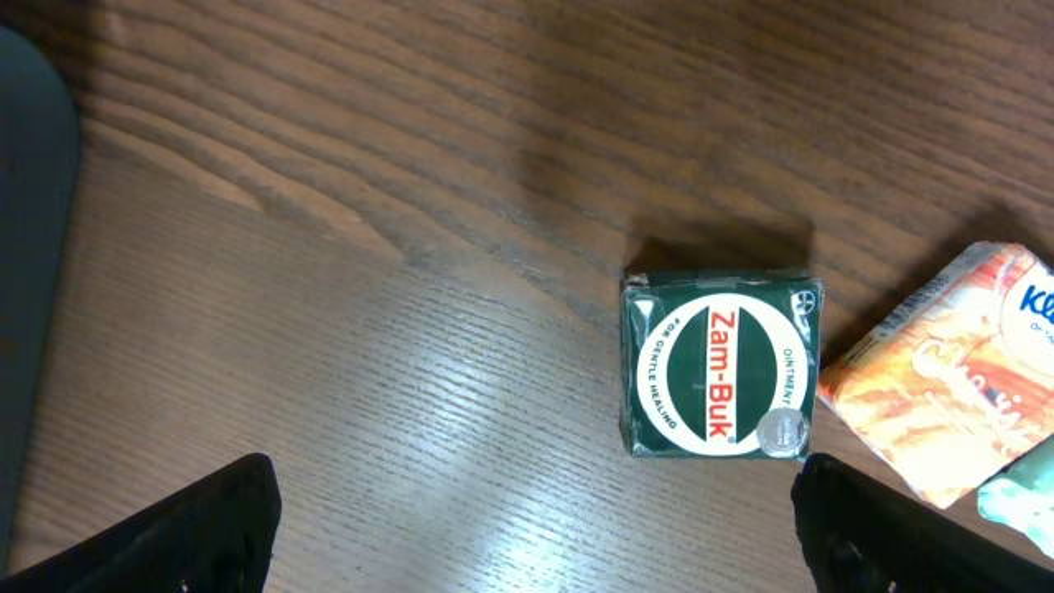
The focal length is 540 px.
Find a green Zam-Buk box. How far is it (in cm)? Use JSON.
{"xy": [718, 328], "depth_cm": 17.2}
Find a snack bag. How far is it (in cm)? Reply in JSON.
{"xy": [939, 387], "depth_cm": 16.7}
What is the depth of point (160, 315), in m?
0.223
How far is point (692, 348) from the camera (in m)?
0.174
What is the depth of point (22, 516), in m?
0.251
